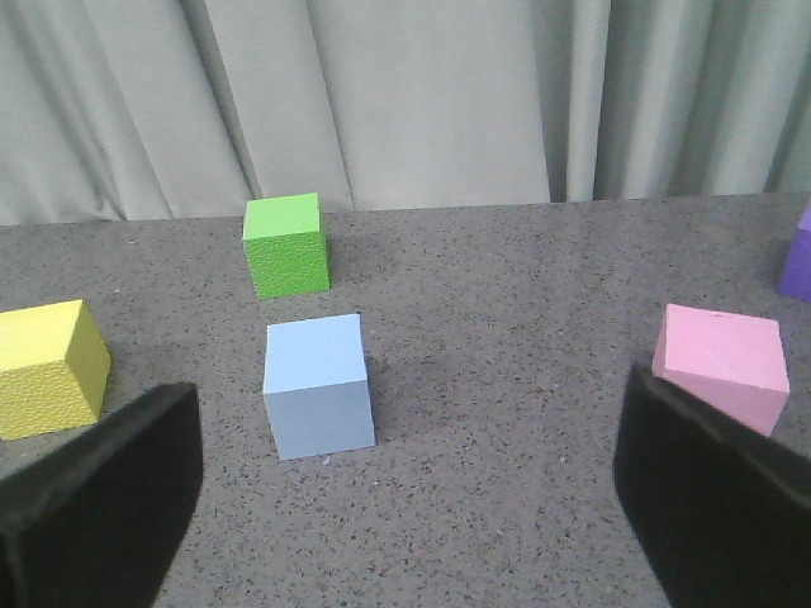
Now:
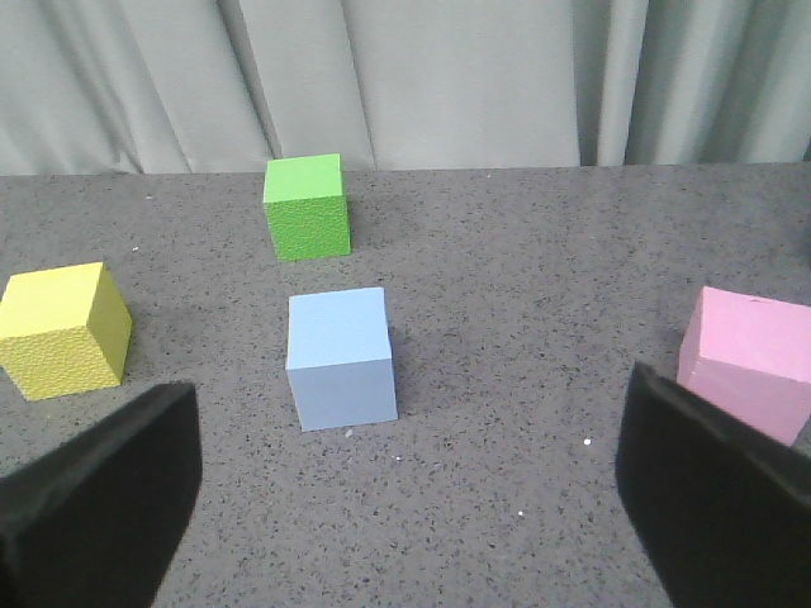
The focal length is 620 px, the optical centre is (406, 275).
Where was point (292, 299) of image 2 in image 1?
[270, 328]
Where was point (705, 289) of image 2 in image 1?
[669, 306]
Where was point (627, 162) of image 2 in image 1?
[596, 198]
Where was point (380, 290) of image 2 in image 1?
[357, 317]
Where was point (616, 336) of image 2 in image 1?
[589, 358]
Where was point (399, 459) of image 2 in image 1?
[377, 483]
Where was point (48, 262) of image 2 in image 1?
[29, 306]
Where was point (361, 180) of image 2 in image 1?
[340, 220]
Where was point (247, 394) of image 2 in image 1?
[225, 427]
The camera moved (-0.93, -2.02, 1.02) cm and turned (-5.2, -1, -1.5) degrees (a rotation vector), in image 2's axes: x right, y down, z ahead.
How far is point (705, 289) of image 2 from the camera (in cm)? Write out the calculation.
Match in image 1: (669, 306)
Lens distortion: small
Corrected for the turn = (669, 306) rotated by (5.2, 1, 1.5) degrees = (681, 257)
Shift in y = 257 - 289 = -32 px
Pixels from centre = 257 - 275 = -18 px
Depth = (focal length · move down - pixels from centre · move ahead) / shift = (620 · (-2.02) - (-18) · 1.02) / (-32) = (-1252.4 - (-18.36)) / (-32) = -1234.04 / (-32) = 38.6 cm
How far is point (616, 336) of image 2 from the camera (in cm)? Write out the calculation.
Match in image 1: (589, 358)
Lens distortion: small
Corrected for the turn = (589, 358) rotated by (5.2, 1, 1.5) degrees = (598, 306)
Shift in y = 306 - 336 = -30 px
Pixels from centre = 306 - 275 = 31 px
Depth = (focal length · move down - pixels from centre · move ahead) / shift = (620 · (-2.02) - 31 · 1.02) / (-30) = (-1252.4 - 31.62) / (-30) = -1284.02 / (-30) = 42.8 cm
